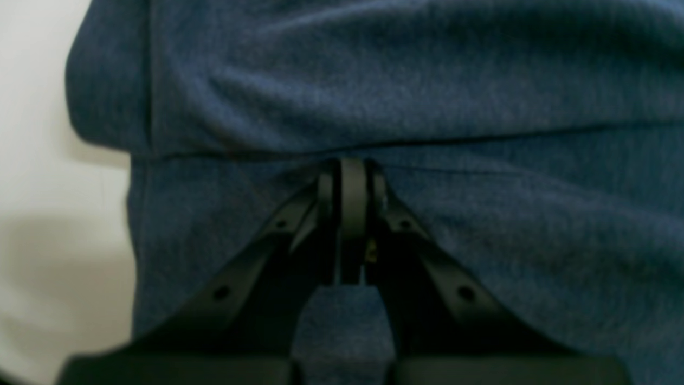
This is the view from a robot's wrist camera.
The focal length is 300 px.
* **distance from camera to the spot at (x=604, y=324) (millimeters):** 115
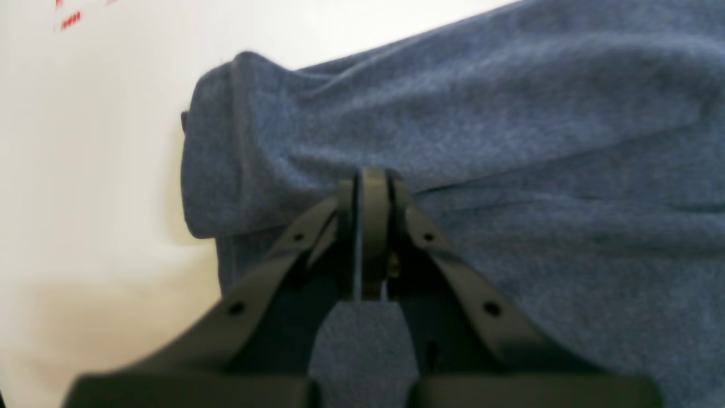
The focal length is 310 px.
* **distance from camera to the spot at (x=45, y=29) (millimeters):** 219
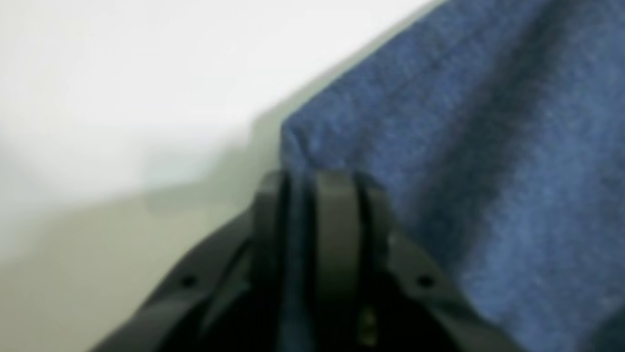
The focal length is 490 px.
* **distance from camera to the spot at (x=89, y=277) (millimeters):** 106
